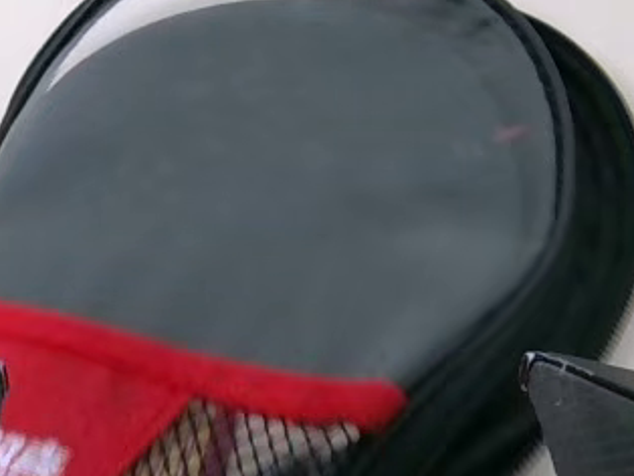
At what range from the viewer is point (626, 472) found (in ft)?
0.285

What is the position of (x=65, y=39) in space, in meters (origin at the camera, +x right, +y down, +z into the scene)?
(-0.087, -0.070, 0.273)

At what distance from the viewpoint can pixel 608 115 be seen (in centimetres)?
24.0

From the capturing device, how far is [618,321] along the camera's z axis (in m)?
0.206

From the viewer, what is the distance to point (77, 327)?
18.0 cm

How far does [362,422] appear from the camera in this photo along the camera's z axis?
0.546 feet

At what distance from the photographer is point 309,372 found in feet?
0.596

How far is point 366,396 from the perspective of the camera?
0.557 ft

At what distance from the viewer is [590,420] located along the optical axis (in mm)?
96

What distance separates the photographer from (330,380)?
0.174 meters

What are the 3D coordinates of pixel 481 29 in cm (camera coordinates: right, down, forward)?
(4.7, -6.1, 25.0)

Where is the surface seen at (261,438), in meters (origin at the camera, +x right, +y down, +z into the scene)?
(-0.012, 0.042, 0.165)
